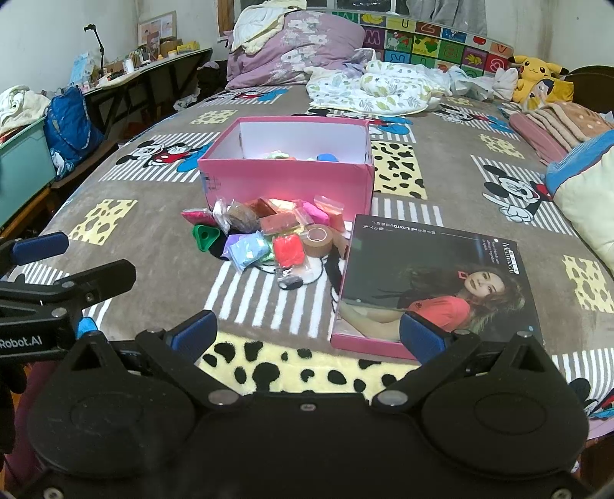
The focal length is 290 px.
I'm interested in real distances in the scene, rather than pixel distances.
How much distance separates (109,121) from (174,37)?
3.188ft

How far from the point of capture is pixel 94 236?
0.446 metres

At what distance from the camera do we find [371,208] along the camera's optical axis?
45.0cm

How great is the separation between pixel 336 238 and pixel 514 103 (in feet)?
5.586

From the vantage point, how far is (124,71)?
1180mm

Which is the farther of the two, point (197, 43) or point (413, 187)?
point (197, 43)

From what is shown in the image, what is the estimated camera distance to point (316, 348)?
0.316m

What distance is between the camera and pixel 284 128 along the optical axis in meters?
0.563

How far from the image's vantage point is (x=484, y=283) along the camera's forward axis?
332mm

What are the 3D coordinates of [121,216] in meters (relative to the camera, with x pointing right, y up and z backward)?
(-0.377, 0.063, -0.485)

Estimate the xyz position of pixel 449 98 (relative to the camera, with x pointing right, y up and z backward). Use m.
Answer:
(0.702, 0.747, -1.154)

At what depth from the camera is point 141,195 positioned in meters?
0.543

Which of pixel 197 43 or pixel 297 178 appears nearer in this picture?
pixel 297 178

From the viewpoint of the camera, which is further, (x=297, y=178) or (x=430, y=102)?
(x=430, y=102)

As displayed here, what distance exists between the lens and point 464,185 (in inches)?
22.02

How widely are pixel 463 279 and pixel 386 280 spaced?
4.36 inches

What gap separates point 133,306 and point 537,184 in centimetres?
95.0
